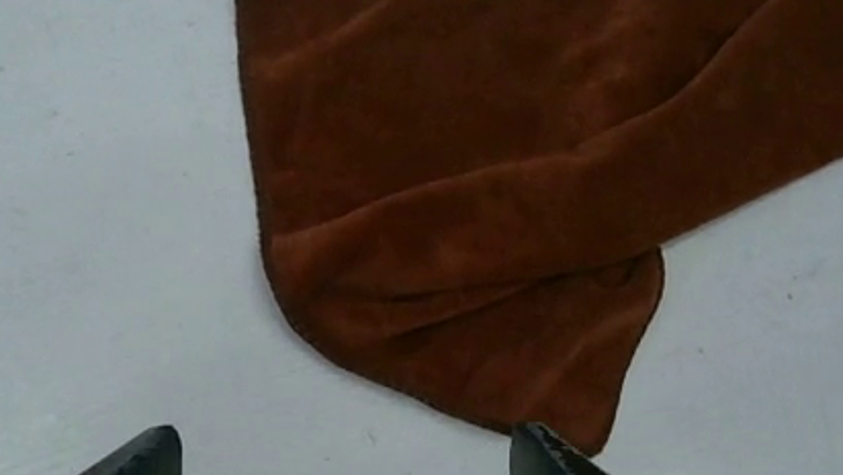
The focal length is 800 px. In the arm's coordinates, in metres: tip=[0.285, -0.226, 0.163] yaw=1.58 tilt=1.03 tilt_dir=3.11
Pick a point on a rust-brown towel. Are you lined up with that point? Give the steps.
Rust-brown towel: pixel (490, 125)
Where the gripper would land, going straight down: (335, 447)
Gap right in the image ≈ 0.059 m
Gap up in the image ≈ 0.126 m
Image right, in the arm's axes = (cos(yaw), sin(yaw)) = (cos(1.58), sin(1.58)) = (-0.009, 1.000)
Image up, in the arm's axes = (-sin(yaw), cos(yaw)) = (-1.000, -0.009)
Move = gap right × image right + gap up × image up = 0.059 × (-0.009, 1.000) + 0.126 × (-1.000, -0.009) = (-0.127, 0.058) m
Goal = tip + move = (0.285, -0.226) + (-0.127, 0.058) = (0.158, -0.168) m
Length of the move = √((-0.127)² + 0.058²) = 0.140 m
Lined up (within 0.02 m)? 0.140 ≥ 0.02, so no
